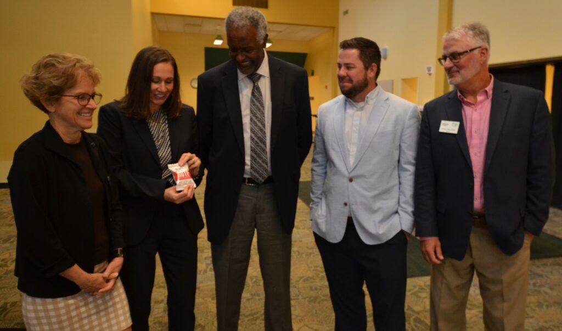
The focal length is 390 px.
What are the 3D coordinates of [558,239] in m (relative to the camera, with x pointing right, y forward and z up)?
(3.09, 4.38, -0.82)

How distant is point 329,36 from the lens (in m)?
13.8

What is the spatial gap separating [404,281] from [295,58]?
15104 mm

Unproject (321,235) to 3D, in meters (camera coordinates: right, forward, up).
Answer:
(0.21, 2.03, -0.36)

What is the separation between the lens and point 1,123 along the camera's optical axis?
6770 millimetres

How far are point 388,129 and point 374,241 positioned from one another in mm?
539

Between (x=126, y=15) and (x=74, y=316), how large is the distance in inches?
268

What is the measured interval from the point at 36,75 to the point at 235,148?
880mm

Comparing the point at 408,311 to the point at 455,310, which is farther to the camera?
the point at 408,311

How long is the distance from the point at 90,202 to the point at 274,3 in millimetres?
11334

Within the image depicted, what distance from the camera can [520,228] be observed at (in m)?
1.77

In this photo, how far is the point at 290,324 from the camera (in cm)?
214

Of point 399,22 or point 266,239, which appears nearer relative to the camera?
point 266,239

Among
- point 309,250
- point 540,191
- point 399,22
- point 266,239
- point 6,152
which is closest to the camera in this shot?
point 540,191

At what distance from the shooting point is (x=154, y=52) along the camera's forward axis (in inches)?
72.2

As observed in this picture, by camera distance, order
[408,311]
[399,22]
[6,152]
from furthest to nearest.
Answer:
1. [399,22]
2. [6,152]
3. [408,311]

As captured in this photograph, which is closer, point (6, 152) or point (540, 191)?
point (540, 191)

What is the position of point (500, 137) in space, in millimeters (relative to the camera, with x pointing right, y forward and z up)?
(965, 1729, 123)

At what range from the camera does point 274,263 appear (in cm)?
210

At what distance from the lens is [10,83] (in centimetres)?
671

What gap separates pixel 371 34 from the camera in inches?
413

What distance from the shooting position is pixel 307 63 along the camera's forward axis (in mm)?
16281

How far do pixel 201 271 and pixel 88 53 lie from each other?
5.23 metres
